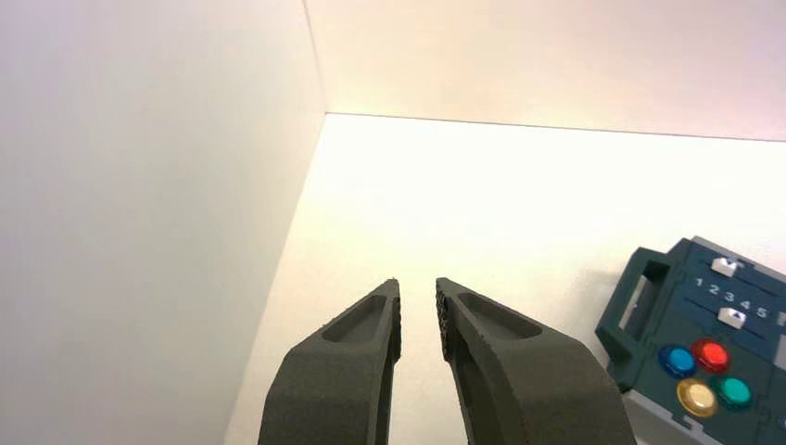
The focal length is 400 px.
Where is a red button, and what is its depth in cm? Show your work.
Position in the image: (711, 354)
Opposite edges: (699, 364), (723, 346)
Apparent size = sqrt((723 - 699)**2 + (364 - 346)**2) = 30 px
Actual size ~ 3.0 cm
Depth = focal length * actual size / apparent size = 400 * 3.0 / 30 = 40.0 cm
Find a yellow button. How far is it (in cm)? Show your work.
Position in the image: (694, 393)
Opposite edges: (685, 408), (707, 387)
Apparent size = sqrt((707 - 685)**2 + (408 - 387)**2) = 30 px
Actual size ~ 2.9 cm
Depth = focal length * actual size / apparent size = 400 * 2.9 / 30 = 38.7 cm
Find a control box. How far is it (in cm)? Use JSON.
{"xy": [691, 329], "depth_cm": 40.4}
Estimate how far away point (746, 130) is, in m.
0.621
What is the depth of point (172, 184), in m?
0.368
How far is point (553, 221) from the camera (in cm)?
57.9
